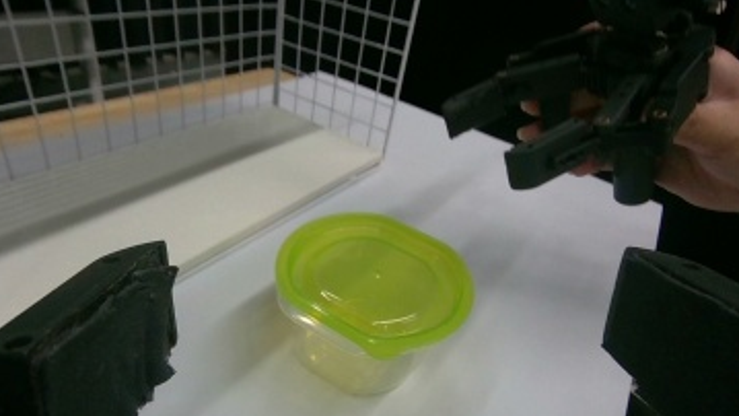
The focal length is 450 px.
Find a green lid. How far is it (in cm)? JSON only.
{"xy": [371, 276], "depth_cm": 24.8}
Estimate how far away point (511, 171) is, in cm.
22.3
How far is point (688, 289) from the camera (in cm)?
7.2
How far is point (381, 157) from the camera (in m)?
0.466
